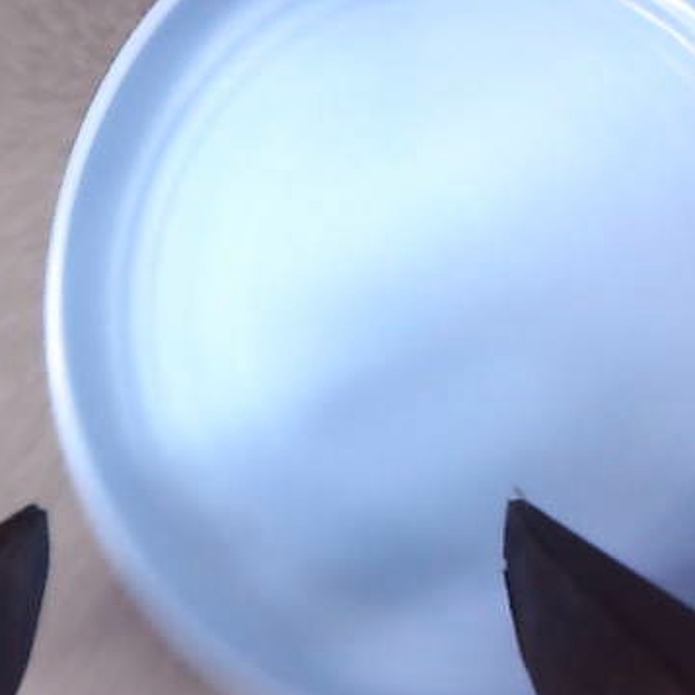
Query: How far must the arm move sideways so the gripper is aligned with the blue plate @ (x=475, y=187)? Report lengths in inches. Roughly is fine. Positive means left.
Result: -2
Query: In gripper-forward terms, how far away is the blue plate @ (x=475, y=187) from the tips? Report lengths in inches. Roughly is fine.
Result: 4
